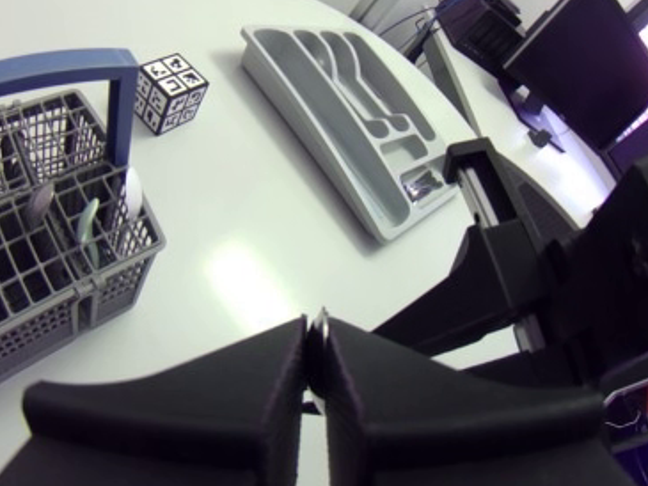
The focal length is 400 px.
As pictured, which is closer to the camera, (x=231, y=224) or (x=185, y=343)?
(x=185, y=343)

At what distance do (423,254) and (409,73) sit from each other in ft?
1.658

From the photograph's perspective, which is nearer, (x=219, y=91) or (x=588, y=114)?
(x=219, y=91)

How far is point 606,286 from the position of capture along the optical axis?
0.323 feet

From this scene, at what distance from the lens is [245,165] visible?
46.0cm

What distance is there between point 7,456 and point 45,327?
12.3 cm

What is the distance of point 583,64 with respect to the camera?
39.37 inches

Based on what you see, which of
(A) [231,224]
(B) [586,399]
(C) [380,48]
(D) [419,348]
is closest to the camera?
(B) [586,399]

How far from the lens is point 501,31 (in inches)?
43.71

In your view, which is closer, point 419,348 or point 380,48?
point 419,348

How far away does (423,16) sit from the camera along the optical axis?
135.8cm

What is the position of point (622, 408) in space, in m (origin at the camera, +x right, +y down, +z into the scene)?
(1.236, 0.703, 1.226)

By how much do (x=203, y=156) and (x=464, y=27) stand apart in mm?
1097

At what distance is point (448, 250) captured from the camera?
1.954ft

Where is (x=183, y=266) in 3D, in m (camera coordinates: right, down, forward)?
(-0.131, 0.023, 0.361)

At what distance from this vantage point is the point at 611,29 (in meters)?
0.875

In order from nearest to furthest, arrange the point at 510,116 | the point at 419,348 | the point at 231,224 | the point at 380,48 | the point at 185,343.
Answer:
1. the point at 419,348
2. the point at 185,343
3. the point at 231,224
4. the point at 380,48
5. the point at 510,116

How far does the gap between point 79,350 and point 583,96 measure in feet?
4.882

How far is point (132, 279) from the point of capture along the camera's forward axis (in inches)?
10.03

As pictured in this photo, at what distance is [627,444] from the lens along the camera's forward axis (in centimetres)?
125.1

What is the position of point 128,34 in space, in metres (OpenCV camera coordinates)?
(-0.271, -0.287, 0.457)

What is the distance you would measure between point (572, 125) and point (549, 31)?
42.6cm

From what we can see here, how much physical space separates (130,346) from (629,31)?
146.9 centimetres
